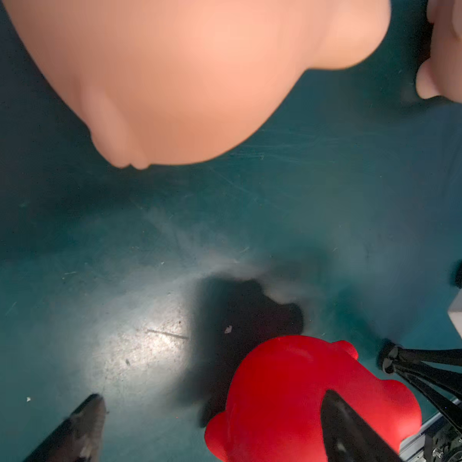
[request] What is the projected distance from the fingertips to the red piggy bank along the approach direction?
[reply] approximately 0.019 m
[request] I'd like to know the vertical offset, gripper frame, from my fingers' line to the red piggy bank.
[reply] down 0.057 m
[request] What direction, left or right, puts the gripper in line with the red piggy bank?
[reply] right
